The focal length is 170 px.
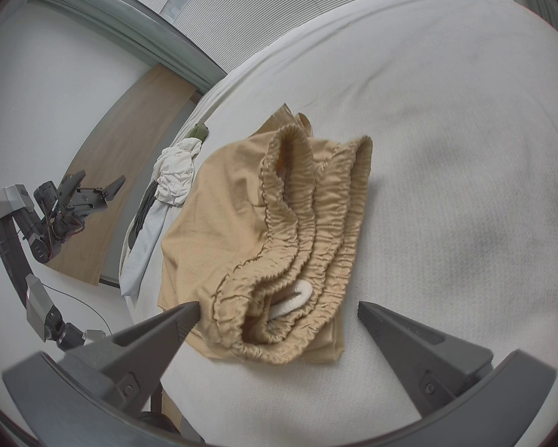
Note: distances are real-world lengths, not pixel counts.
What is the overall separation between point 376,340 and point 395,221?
69mm

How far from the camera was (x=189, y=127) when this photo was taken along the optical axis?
71.4 centimetres

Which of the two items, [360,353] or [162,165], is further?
[162,165]

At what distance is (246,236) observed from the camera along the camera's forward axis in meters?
0.15

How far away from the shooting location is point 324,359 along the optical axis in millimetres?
85

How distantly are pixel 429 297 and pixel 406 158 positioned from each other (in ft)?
0.30

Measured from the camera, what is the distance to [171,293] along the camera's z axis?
6.60 inches

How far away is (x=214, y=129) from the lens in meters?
0.43

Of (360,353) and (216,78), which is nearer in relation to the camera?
(360,353)

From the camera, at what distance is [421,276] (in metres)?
0.08

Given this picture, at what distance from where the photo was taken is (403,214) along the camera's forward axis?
9.3cm

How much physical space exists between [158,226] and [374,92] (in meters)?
0.53

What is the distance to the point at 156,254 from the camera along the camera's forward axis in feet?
1.19

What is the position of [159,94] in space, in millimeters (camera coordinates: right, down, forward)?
(-823, -884, 858)

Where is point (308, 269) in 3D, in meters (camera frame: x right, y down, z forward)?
(0.017, 0.027, 0.099)

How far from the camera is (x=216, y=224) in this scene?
0.17 metres

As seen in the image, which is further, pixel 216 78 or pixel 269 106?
pixel 216 78

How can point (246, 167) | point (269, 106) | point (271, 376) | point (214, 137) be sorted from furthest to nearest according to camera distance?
point (214, 137), point (269, 106), point (246, 167), point (271, 376)

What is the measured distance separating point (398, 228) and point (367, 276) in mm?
35

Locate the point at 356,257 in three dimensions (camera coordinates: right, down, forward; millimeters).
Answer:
(49, 22, 104)

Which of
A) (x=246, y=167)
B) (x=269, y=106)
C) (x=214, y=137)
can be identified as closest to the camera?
(x=246, y=167)

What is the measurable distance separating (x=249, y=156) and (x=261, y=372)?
0.618 feet

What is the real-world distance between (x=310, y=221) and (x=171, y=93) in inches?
57.45
